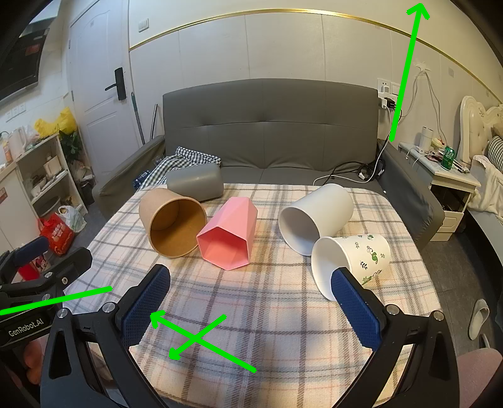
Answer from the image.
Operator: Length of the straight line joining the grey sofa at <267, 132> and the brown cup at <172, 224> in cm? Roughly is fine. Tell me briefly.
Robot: Straight line: 73 cm.
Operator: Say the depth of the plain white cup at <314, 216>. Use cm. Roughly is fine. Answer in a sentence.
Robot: It's 21 cm away.
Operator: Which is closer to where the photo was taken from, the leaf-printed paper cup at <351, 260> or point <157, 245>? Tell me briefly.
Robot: The leaf-printed paper cup at <351, 260>.
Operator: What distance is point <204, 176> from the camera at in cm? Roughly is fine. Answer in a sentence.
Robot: The depth is 34 cm.
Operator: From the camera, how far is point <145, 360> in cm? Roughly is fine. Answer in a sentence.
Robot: Its depth is about 13 cm.
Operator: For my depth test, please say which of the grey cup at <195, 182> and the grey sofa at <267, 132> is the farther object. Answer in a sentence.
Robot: The grey sofa is more distant.
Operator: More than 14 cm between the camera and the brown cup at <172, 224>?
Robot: yes
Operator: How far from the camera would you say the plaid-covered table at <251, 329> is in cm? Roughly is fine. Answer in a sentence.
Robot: It's 17 cm away.
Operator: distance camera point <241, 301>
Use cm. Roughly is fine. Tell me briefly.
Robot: About 20 cm from the camera.
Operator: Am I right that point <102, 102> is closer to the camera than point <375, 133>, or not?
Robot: no
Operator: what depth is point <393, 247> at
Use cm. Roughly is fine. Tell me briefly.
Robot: 24 cm or so.
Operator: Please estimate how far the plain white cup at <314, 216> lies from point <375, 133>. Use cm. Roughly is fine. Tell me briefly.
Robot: 85 cm or so.
